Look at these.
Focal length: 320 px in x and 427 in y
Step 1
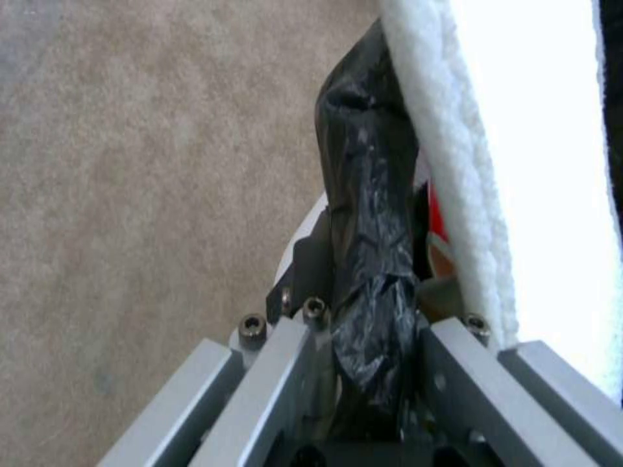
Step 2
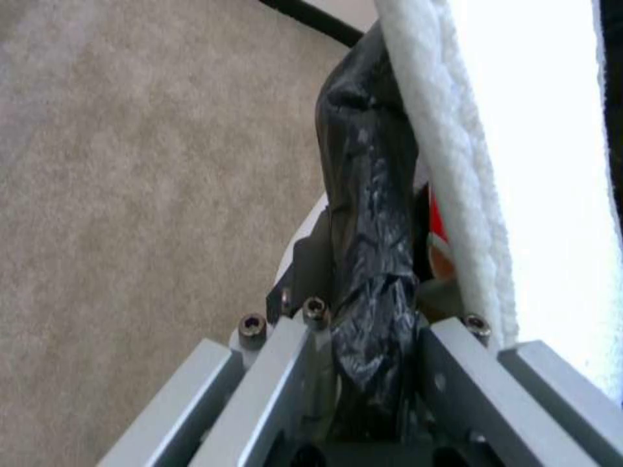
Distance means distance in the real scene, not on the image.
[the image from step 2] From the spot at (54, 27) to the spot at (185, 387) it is 816 mm.
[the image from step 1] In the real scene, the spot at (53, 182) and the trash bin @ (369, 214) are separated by 480 mm, point to point.
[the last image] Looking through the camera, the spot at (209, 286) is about 510 mm away.
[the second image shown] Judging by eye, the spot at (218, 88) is 730 mm from the camera.
